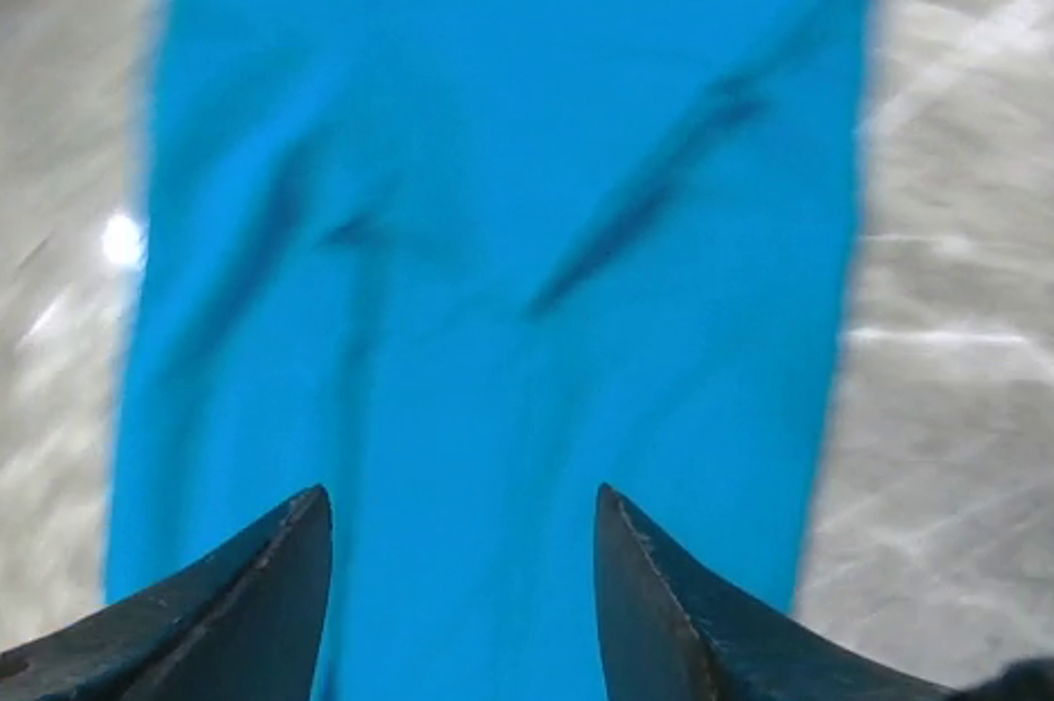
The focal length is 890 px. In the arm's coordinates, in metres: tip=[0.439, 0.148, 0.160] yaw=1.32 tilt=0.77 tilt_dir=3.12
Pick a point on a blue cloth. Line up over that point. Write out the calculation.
Blue cloth: at (504, 187)
Going straight down, the gripper lands at: (574, 404)
Offset right in the picture: about -0.023 m
Offset up in the picture: about 0.069 m
Picture right, in the arm's axes = (cos(yaw), sin(yaw)) = (cos(1.32), sin(1.32)) = (0.248, 0.969)
Picture up, in the arm's axes = (-sin(yaw), cos(yaw)) = (-0.969, 0.248)
Move = offset right * picture right + offset up * picture up = -0.023 * (0.248, 0.969) + 0.069 * (-0.969, 0.248) = (-0.073, -0.005) m
New position = tip + move = (0.439, 0.148) + (-0.073, -0.005) = (0.366, 0.143) m
Length of the move = sqrt((-0.073)^2 + (-0.005)^2) = 0.073 m
Lined up already (within 0.02 m)? 0.073 >= 0.02, so no
